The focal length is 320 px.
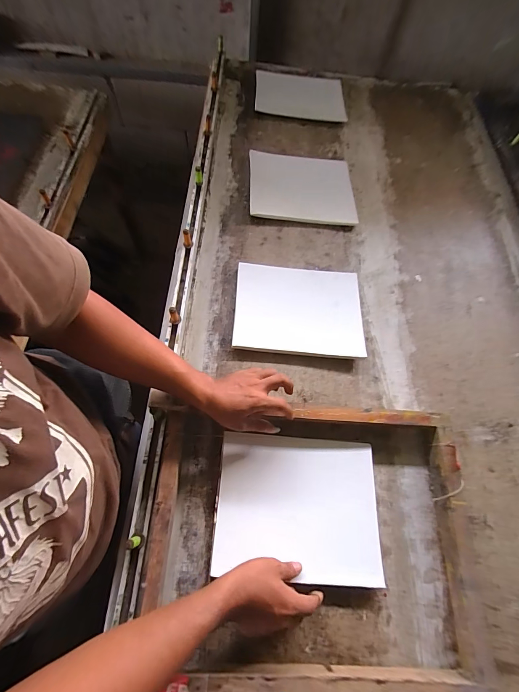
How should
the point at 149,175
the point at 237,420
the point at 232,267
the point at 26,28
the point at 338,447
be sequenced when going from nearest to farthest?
the point at 237,420
the point at 338,447
the point at 232,267
the point at 26,28
the point at 149,175

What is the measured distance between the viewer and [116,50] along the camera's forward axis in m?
1.153

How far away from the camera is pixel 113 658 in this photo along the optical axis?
1.068 feet

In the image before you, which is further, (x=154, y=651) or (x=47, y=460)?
(x=154, y=651)

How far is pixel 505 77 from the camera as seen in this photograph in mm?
1230

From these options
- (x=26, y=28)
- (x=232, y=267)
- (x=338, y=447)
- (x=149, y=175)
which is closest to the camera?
(x=338, y=447)

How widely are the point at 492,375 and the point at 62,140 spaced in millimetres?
1210

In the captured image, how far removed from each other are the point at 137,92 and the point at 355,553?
5.319 feet

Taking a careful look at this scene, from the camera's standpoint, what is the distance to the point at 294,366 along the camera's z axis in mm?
652

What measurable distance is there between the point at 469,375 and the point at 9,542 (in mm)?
765

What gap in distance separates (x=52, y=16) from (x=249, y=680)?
179.5 cm

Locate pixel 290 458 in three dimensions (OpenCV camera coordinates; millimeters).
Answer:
(56, 200, 576)

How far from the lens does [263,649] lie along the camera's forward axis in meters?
0.474

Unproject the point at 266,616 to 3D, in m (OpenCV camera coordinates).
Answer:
(0.009, 0.366, 0.437)

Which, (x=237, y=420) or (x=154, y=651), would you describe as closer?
(x=154, y=651)

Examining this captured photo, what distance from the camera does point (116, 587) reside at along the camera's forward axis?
1.523 ft

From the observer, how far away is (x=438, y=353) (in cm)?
68.4

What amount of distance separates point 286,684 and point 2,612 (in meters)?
0.361

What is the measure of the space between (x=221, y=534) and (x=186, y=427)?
0.596ft

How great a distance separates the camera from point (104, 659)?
1.064 ft

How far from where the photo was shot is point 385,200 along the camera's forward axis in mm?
837

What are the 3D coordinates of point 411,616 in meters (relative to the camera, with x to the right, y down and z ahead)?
(0.237, 0.422, 0.503)

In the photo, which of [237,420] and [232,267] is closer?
[237,420]
